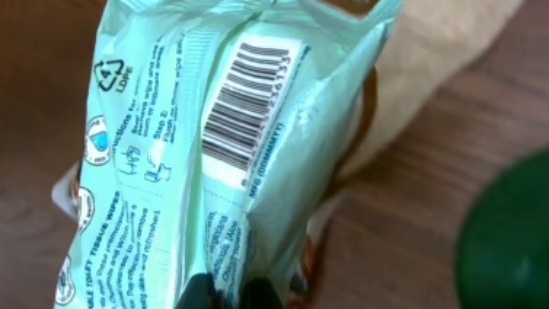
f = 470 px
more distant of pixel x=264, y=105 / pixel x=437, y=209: pixel x=437, y=209
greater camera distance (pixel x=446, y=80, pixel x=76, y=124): pixel x=76, y=124
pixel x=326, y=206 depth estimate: 225 millimetres
